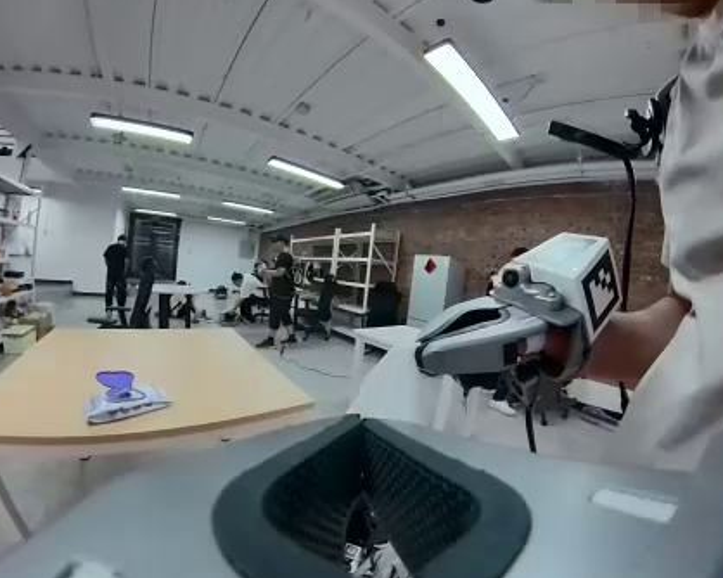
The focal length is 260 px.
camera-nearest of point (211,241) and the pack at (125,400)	the pack at (125,400)
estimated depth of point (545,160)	2.83 m
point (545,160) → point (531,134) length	0.69 m
